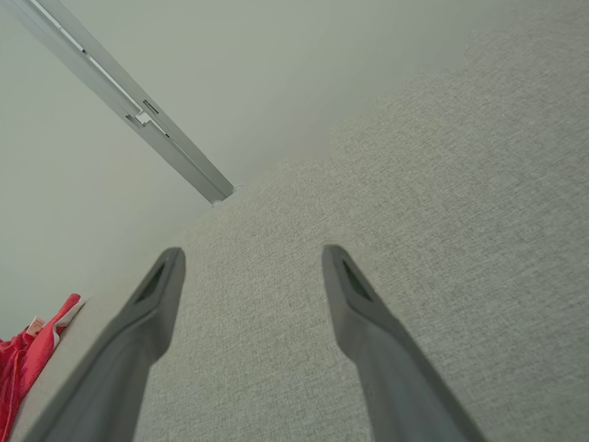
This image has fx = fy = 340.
**How far off is the spot at 300,426 from whoever took this picture?
(A) 33 cm
(B) 57 cm
(C) 19 cm
(D) 100 cm**
(C)

**Check which of the spot at 544,211 and the spot at 51,240 is farther from the camera.
(A) the spot at 544,211
(B) the spot at 51,240**
(B)

**Pick the farther one: the spot at 358,72 or the spot at 292,221.
(A) the spot at 292,221
(B) the spot at 358,72**
(B)

**i need the depth for the spot at 324,198
(A) 60 cm
(B) 31 cm**
(B)

